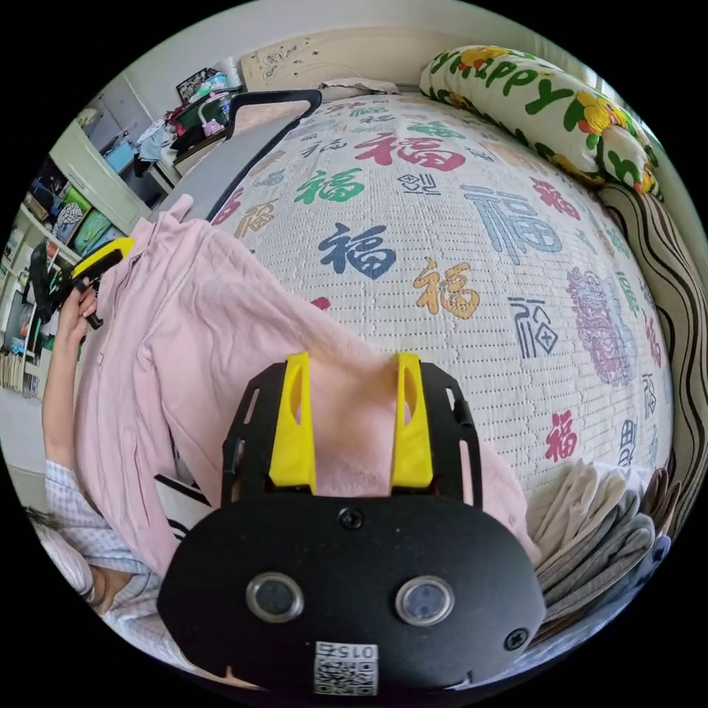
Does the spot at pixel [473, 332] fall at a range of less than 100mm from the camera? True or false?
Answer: False.
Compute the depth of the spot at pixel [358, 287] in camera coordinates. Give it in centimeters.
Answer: 21.4
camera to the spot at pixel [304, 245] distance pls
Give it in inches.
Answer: 9.4
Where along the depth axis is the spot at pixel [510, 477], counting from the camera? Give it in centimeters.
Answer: 14.1
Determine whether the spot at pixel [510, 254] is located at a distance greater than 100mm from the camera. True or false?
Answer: True.
